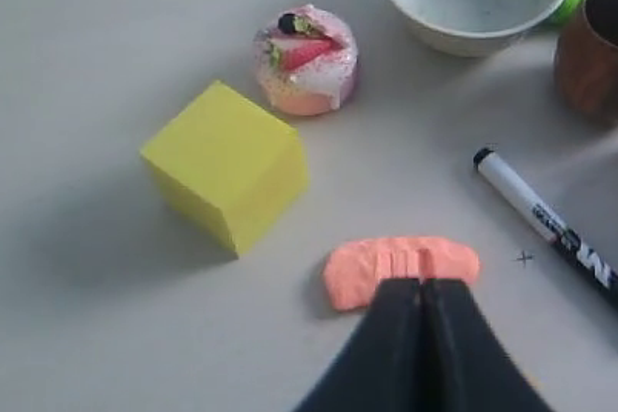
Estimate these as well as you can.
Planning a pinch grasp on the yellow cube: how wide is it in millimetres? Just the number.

78

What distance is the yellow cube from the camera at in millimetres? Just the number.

396

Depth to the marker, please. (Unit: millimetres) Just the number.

441

